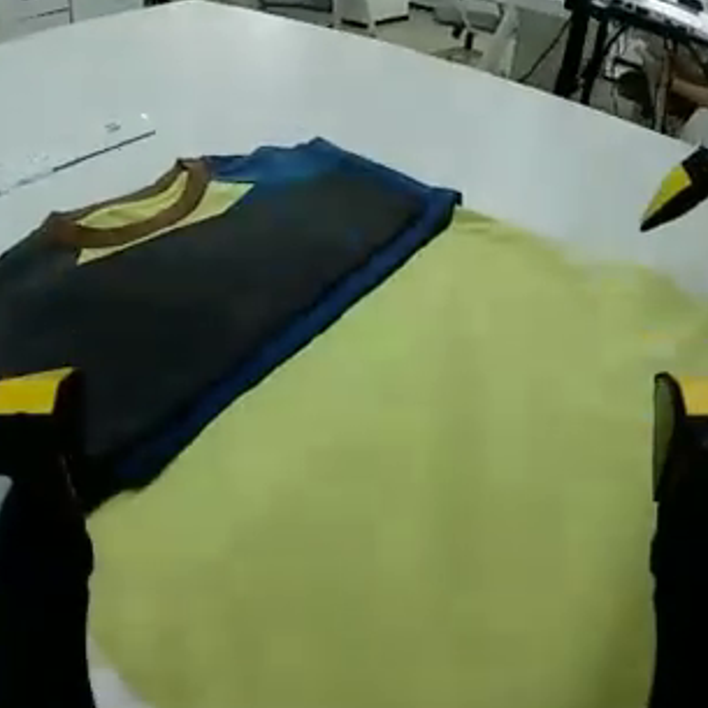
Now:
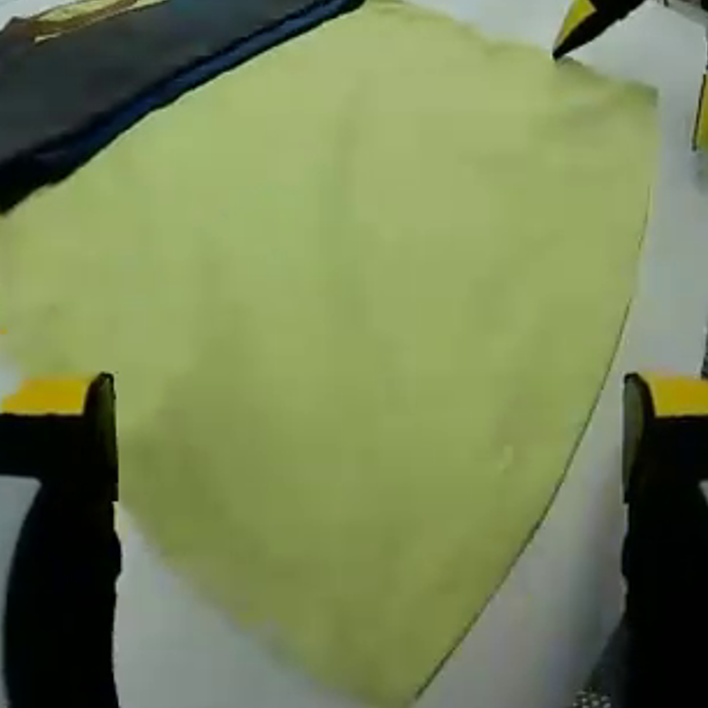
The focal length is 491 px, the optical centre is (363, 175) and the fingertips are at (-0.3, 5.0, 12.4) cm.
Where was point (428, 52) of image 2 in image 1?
[524, 294]
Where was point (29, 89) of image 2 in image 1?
[82, 339]
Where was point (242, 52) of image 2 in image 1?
[332, 306]
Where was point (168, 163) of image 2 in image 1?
[267, 480]
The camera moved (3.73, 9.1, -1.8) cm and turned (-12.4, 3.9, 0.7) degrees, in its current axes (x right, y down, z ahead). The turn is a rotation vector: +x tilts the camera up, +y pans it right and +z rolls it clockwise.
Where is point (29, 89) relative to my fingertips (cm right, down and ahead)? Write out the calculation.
Match in image 1: (82, 339)
Lens distortion: too large to triangulate
Estimated depth ~ 24.1 cm
Right of the camera ~ -20.0 cm
Down from the camera ~ -5.1 cm
Offset = (right, down, depth) - fingertips = (-20.0, -5.1, 24.1) - (-0.3, 5.0, 12.4) = (-19.7, -10.1, 11.7) cm
Would closing now pinch that exact spot? no
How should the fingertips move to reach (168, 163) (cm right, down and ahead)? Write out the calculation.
Match in image 1: (267, 480)
Lens distortion: too large to triangulate
Estimated depth ~ 20.8 cm
Right of the camera ~ -8.8 cm
Down from the camera ~ -0.5 cm
Offset = (right, down, depth) - fingertips = (-8.8, -0.5, 20.8) - (-0.3, 5.0, 12.4) = (-8.5, -5.5, 8.4) cm
Would closing now pinch that exact spot? no
